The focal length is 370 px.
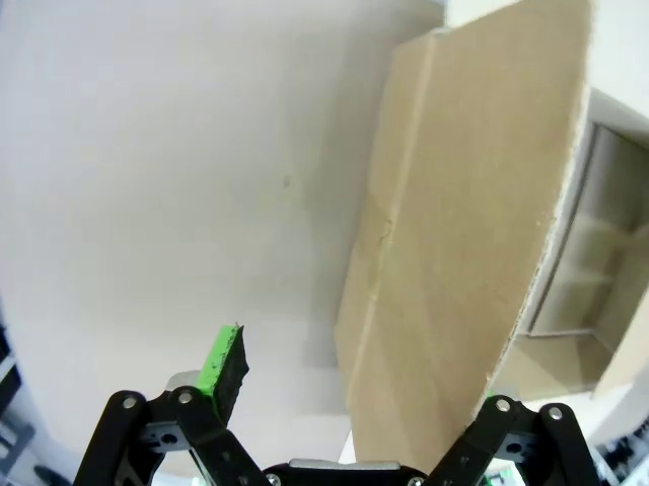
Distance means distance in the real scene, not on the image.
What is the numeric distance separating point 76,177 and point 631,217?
0.589 meters

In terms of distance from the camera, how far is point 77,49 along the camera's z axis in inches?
8.93

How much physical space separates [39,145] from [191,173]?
156 mm

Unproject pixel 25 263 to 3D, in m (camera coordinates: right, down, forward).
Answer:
(-0.309, 0.016, 0.290)

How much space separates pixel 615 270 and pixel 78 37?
0.618m

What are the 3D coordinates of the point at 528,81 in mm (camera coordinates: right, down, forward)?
(55, -45, 81)

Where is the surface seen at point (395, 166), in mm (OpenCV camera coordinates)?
(39, -45, 196)

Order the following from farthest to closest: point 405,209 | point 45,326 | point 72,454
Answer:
1. point 72,454
2. point 45,326
3. point 405,209

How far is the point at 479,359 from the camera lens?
0.095 m

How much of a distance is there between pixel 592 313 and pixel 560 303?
71 mm

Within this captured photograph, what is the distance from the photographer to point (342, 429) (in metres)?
0.411

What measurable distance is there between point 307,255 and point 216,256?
0.080 meters

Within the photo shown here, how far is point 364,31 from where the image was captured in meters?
0.250

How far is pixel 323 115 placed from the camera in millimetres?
274

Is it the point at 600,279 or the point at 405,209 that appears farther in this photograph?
the point at 600,279

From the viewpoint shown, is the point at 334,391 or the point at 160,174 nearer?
the point at 160,174

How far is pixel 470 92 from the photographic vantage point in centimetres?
11.4

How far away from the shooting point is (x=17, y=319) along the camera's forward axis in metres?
0.313

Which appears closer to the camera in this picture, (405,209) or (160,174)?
(405,209)

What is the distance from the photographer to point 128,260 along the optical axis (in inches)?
11.96

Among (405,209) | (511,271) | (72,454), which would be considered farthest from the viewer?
(72,454)

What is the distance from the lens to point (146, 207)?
288 mm

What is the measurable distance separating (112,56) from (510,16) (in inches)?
11.31
